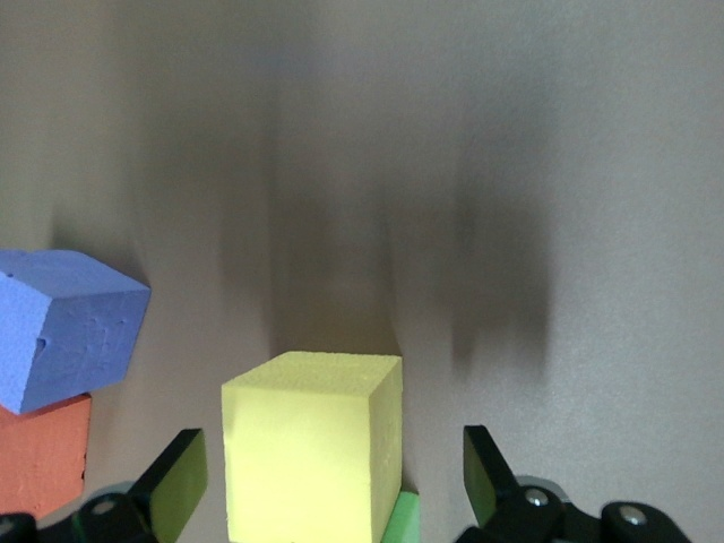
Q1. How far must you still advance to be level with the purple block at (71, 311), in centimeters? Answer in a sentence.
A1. Ignoring sideways offset, the purple block at (71, 311) is ahead of the fingertips along the gripper's pointing direction by 4.2 cm.

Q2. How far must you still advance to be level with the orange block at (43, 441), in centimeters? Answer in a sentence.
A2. Ignoring sideways offset, the orange block at (43, 441) is ahead of the fingertips along the gripper's pointing direction by 6.6 cm.

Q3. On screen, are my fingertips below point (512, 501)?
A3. No.

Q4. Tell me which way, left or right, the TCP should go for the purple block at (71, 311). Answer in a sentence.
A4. The lateral correction needed for the purple block at (71, 311) is to the left.

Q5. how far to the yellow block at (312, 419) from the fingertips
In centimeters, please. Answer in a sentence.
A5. The straight-line distance between the gripper tips and the yellow block at (312, 419) is 2.2 cm.

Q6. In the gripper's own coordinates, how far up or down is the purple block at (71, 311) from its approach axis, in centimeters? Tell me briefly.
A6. Move the gripper 3.8 cm up.

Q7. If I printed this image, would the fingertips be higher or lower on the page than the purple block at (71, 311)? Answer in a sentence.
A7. The fingertips are lower in the image.

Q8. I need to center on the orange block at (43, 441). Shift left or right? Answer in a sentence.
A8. Measured against the claw, the orange block at (43, 441) lies left.

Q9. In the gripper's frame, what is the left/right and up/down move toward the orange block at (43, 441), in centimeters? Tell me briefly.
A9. Go 16.0 cm left and 3.8 cm down.

